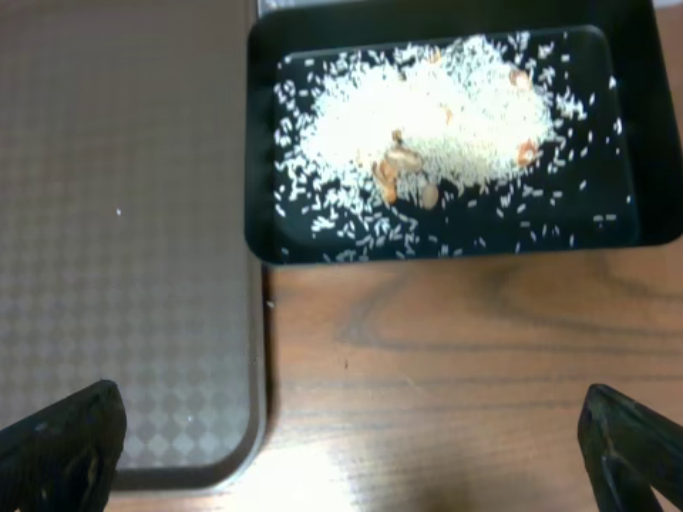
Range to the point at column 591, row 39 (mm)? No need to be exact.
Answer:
333
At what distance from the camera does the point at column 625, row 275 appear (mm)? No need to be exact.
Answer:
302
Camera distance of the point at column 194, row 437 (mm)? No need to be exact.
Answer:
312
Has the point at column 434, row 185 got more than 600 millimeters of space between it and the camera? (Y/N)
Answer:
N
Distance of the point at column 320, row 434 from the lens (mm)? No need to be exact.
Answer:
307
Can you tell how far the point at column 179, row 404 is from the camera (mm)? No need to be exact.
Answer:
317
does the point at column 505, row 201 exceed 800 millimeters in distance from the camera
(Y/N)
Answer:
N
